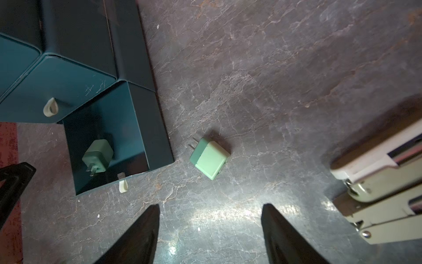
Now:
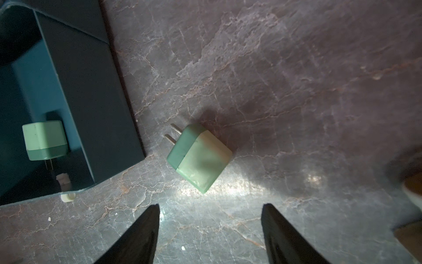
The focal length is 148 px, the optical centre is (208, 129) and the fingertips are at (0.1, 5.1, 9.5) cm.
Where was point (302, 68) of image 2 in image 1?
[267, 102]
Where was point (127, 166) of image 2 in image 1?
[163, 166]
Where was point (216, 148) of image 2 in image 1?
[219, 151]
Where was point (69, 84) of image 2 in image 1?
[139, 115]
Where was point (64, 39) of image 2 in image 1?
[137, 93]
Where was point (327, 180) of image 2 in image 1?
[289, 169]
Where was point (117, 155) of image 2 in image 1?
[159, 157]
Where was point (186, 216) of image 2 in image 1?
[201, 203]
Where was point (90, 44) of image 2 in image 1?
[147, 94]
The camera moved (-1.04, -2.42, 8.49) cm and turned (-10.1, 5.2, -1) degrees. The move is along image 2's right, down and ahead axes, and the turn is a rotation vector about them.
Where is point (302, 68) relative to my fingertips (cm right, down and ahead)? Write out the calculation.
Same point in image 1: (267, 102)
Lens distortion: small
Without the rotation = (267, 102) rotated by (10.1, -5.2, 1) degrees = (255, 76)
Disparity in x = 255 - 302 = -47 px
Pixels from centre = 255 - 208 = 47 px
Depth = (focal length × move right - pixels from centre × move ahead) / disparity = (148 × (-1.04) - 47 × 8.49) / (-47) = (-153.92 - 399.03) / (-47) = -552.95 / (-47) = 11.8 cm
Right of the camera ≈ 7.5 cm
Down from the camera ≈ -4.6 cm
Offset = (right, down, depth) - fingertips = (7.5, -4.6, 11.8) - (0.1, 5.1, 9.5) = (7.4, -9.7, 2.3) cm
Between the fingers? no
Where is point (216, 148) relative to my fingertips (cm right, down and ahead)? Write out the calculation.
Same point in image 1: (219, 151)
Lens distortion: small, but non-square pixels can throw off triangulation
Depth ≈ 12.1 cm
Right of the camera = (x - centre x) × depth / focal length = (216 - 208) × 12.1 / 148 = 0.7 cm
Down from the camera = (y - centre y) × depth / focal length = (148 - 129) × 12.1 / 148 = 1.6 cm
Offset = (right, down, depth) - fingertips = (0.7, 1.6, 12.1) - (0.1, 5.1, 9.5) = (0.6, -3.5, 2.6) cm
Between the fingers? no
